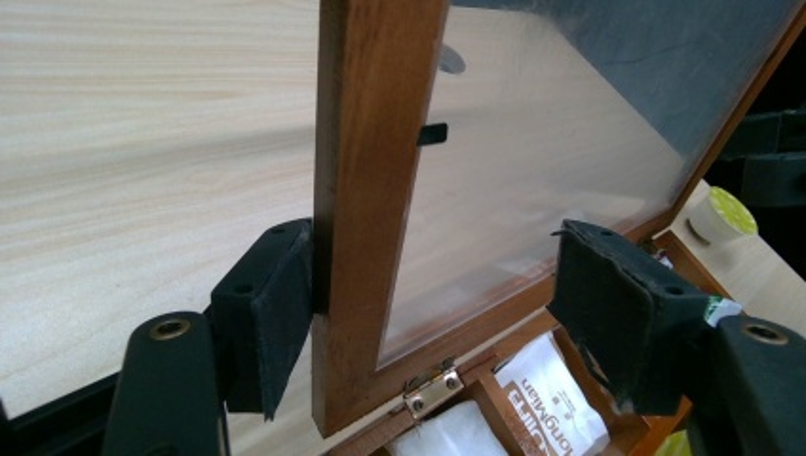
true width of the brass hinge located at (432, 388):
1.2 centimeters
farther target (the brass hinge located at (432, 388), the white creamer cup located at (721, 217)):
the white creamer cup
